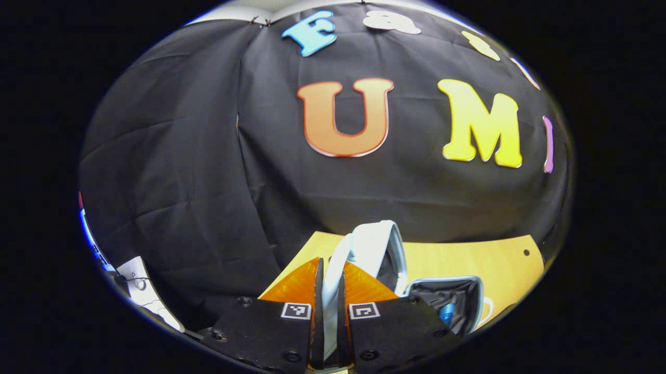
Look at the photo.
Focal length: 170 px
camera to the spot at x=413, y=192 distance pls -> Estimated at 19.9 inches.
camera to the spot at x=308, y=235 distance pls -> Estimated at 28.0 inches.
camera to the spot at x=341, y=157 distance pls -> Estimated at 21.5 inches.
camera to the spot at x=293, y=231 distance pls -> Estimated at 28.0 inches.
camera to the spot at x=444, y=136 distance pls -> Estimated at 15.7 inches.
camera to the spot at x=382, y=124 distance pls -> Estimated at 18.3 inches.
